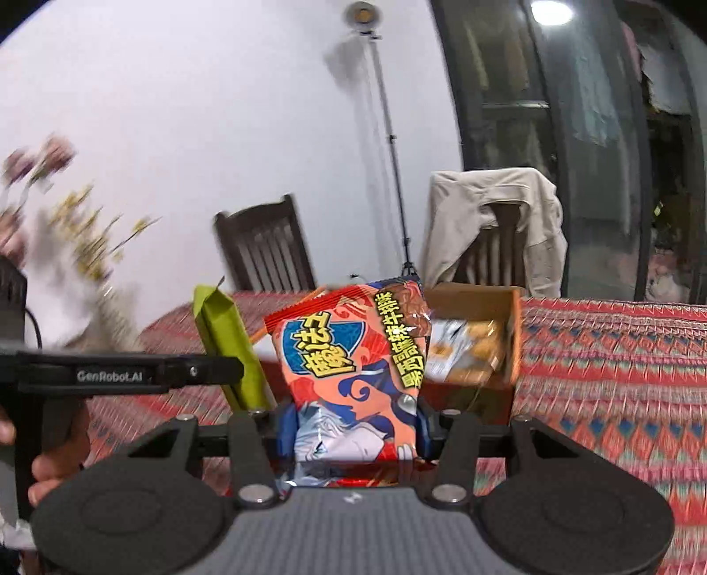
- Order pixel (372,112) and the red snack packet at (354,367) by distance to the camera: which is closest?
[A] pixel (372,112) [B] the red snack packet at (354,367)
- B
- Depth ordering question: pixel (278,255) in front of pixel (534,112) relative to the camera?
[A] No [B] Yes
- B
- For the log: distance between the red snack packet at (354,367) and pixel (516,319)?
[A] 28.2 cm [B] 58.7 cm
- A
